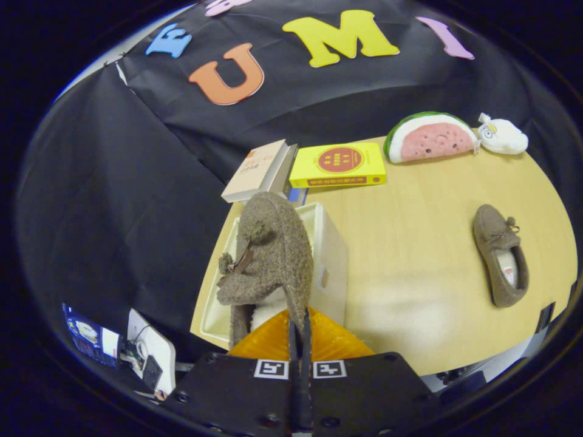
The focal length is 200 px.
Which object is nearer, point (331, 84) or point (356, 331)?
point (356, 331)

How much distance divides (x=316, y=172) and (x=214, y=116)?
2.093 feet

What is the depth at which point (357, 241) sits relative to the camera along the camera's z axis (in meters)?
0.410

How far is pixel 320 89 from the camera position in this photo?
23.53 inches

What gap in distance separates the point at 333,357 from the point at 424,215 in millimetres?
417

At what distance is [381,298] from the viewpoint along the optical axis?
11.98 inches

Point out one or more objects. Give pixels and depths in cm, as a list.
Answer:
- open white storage box (332, 254): 30.2 cm
- counter (411, 243): 34.5 cm
- watermelon toy (430, 136): 38.4 cm

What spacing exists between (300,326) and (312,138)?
0.857 meters

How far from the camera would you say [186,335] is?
2.570 feet

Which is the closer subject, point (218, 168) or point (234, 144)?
point (234, 144)

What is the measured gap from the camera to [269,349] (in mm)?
79

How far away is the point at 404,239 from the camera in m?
0.359

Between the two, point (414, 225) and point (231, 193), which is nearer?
point (414, 225)

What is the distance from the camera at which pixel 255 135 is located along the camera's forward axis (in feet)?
2.716

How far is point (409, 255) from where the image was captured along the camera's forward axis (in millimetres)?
331

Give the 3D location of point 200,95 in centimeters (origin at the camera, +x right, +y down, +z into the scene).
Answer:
(-43.9, -65.3, 65.4)

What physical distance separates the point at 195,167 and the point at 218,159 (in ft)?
0.451

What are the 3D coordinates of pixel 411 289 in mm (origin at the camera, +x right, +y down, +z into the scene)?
(216, 150, 285)
